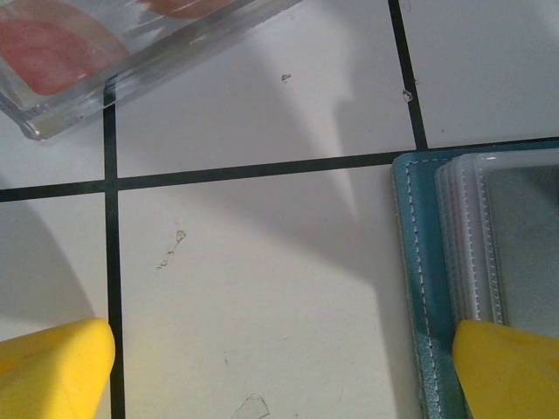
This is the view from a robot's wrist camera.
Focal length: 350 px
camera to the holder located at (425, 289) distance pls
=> 0.098 meters
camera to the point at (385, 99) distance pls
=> 0.115 meters
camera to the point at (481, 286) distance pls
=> 0.094 meters
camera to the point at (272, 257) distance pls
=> 0.104 meters
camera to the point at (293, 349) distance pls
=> 0.100 meters
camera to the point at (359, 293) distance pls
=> 0.103 meters
